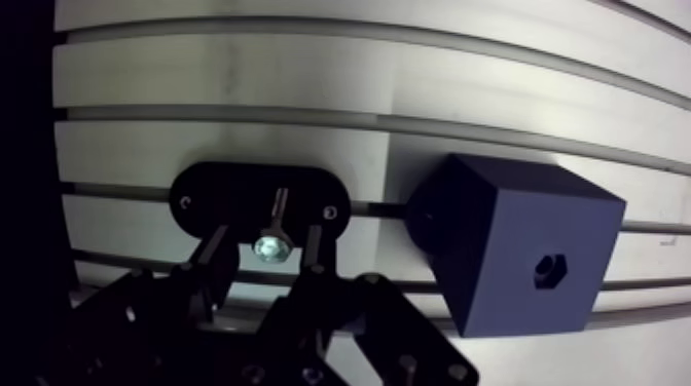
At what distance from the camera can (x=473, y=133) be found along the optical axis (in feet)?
0.71

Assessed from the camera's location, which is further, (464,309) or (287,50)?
(287,50)

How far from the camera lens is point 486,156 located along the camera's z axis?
0.701ft

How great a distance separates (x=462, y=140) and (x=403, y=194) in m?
0.05

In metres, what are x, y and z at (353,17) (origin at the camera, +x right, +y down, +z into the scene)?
(0.006, -0.097, 0.190)

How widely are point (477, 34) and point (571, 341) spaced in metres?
0.23

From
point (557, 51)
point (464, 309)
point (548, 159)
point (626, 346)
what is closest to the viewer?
point (464, 309)

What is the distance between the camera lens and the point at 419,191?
0.22 meters

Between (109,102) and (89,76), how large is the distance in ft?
0.07

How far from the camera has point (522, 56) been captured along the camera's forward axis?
0.665ft

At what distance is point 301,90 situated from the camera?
0.665 ft

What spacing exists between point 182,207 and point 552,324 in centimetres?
20.9

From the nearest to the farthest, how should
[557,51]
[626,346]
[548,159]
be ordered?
[557,51] < [548,159] < [626,346]

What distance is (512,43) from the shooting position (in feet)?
0.64

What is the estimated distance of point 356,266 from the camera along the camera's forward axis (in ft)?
0.78

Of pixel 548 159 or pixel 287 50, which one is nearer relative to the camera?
pixel 287 50

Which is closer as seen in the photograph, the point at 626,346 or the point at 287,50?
the point at 287,50

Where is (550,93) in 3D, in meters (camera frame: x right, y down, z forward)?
(0.124, -0.065, 0.203)

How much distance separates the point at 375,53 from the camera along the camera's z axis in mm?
197

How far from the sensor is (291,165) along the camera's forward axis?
0.21 meters

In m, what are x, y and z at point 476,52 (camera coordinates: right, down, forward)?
(0.075, -0.084, 0.199)

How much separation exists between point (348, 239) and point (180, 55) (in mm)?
143

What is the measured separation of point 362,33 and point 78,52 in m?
0.17
